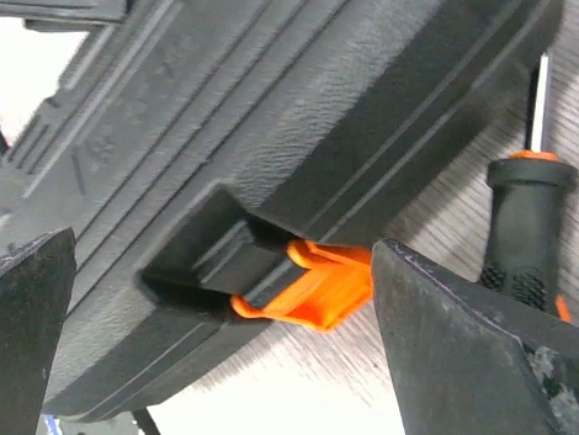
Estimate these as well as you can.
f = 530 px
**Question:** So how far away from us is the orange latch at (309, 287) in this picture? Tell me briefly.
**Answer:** 178 mm.

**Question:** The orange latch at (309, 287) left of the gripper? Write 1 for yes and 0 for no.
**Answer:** 0

